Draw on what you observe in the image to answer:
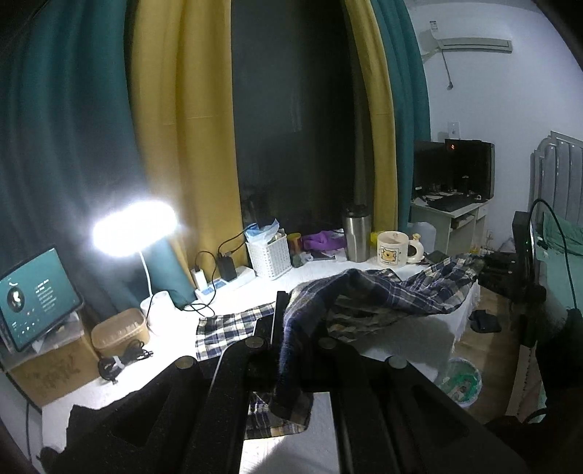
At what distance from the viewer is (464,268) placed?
0.272 m

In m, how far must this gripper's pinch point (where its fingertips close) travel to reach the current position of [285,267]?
0.564

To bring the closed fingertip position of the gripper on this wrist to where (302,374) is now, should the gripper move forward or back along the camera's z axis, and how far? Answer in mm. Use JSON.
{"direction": "back", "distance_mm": 59}

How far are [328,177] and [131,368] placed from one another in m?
0.952

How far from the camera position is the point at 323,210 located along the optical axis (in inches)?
37.16

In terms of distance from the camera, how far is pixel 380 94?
72.0 centimetres

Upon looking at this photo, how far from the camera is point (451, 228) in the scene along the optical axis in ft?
3.454

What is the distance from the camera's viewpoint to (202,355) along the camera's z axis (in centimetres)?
39.6

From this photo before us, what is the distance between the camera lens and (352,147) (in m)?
0.907

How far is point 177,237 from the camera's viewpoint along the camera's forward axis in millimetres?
495

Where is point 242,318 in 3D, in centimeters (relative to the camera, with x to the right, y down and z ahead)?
(-11.8, 18.5, 50.2)

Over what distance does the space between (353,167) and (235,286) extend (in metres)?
0.716

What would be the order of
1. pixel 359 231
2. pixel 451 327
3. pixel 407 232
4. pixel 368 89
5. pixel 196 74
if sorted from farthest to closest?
pixel 407 232
pixel 368 89
pixel 359 231
pixel 196 74
pixel 451 327

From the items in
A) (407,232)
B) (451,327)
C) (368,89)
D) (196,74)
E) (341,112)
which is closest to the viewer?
(451,327)

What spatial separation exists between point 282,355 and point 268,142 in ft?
2.591

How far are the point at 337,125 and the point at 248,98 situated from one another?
40.7cm

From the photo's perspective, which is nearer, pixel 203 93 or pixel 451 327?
pixel 451 327

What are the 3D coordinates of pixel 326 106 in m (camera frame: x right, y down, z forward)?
(0.151, -0.579, 0.820)

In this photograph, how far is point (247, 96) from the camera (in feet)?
2.167

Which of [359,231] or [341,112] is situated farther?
[341,112]

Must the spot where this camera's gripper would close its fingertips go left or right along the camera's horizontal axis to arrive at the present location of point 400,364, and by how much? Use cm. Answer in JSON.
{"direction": "right", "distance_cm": 4.0}

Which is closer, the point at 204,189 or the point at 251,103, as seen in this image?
the point at 204,189

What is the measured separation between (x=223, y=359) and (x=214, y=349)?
0.414m

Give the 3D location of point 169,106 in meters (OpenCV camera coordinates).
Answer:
(-0.291, -0.323, 0.402)

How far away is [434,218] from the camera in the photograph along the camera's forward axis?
3.612 feet

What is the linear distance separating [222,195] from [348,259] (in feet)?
1.410

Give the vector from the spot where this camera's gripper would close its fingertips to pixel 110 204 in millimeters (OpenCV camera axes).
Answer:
(-385, -114, 221)
